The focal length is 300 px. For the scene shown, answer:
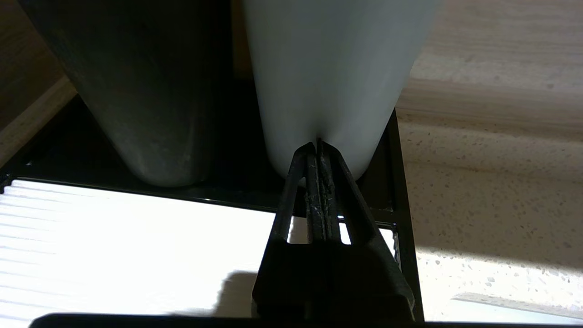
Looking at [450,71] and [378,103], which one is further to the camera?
[450,71]

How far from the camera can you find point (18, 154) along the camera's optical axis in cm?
16.4

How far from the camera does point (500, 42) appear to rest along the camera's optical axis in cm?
17.9

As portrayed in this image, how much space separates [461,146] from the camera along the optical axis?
229mm

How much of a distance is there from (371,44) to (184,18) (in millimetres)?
62

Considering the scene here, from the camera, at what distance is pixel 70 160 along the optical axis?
16.3 centimetres

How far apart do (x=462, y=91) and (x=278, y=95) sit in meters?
0.153

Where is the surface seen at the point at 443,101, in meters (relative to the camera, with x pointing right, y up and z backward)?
(0.110, 0.048, -0.213)

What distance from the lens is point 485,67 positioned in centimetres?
19.1

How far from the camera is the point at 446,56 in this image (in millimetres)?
190

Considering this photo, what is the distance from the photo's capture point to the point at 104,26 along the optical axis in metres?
0.087

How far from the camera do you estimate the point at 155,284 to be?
0.399 ft

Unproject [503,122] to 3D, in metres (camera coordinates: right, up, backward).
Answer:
(0.158, 0.034, -0.218)

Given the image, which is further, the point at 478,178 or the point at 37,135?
the point at 478,178

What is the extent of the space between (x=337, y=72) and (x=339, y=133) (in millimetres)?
30

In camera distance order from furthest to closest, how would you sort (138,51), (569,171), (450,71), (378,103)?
1. (569,171)
2. (450,71)
3. (378,103)
4. (138,51)

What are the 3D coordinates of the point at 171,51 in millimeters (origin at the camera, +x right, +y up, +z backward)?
(-41, 40, -100)

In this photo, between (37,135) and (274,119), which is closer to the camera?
(274,119)

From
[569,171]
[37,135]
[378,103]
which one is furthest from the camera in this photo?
[569,171]

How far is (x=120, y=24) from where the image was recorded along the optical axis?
88 mm

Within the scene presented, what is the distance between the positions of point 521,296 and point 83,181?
0.269m

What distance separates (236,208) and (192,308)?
47mm

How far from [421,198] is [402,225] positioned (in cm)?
9.5
